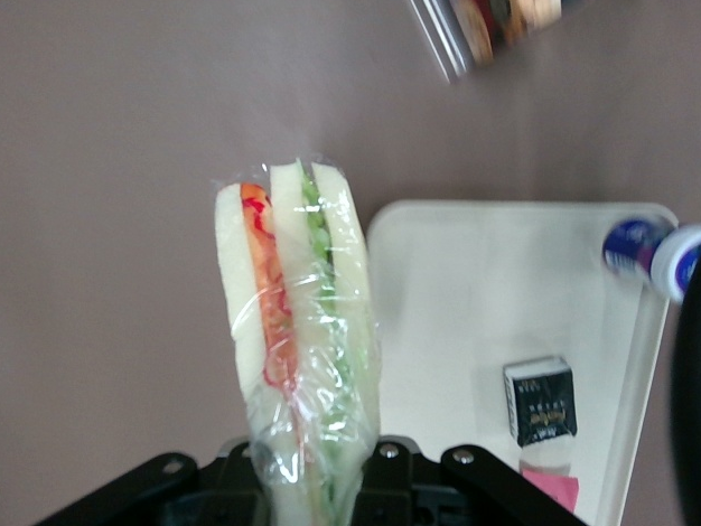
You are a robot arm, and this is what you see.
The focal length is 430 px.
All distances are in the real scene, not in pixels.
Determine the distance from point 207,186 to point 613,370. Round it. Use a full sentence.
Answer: Point 613,370 lies at a distance from point 207,186 of about 40 cm.
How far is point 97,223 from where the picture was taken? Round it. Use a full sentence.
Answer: The depth at point 97,223 is 36 cm.
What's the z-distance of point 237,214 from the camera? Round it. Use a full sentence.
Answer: The estimated depth of point 237,214 from the camera is 16 cm.
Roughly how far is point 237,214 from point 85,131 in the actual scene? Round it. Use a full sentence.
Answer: Going straight from point 237,214 to point 85,131 covers 27 cm.
